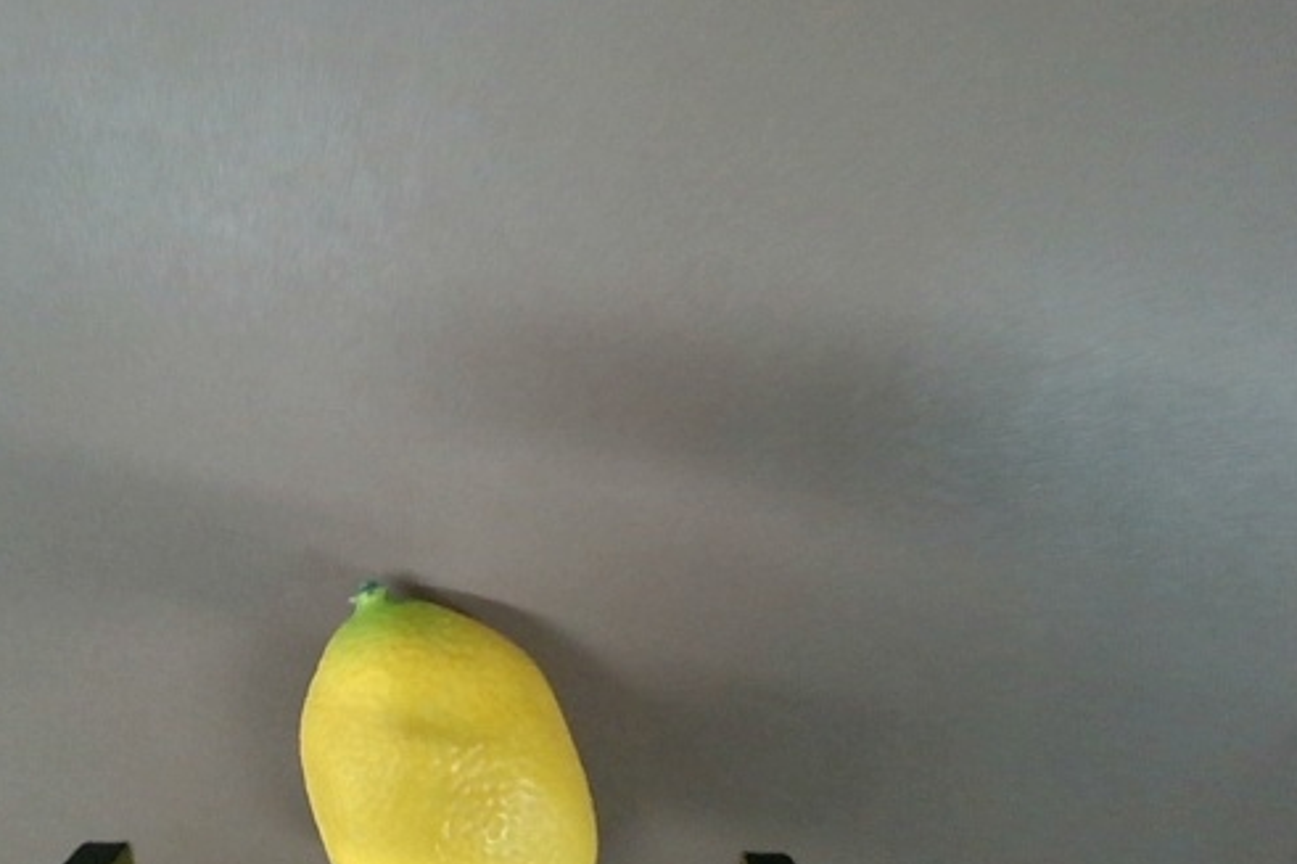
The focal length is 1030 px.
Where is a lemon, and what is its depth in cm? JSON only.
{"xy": [447, 786], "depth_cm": 21.2}
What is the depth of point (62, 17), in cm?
23.5
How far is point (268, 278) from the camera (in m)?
0.25
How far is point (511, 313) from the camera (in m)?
0.25
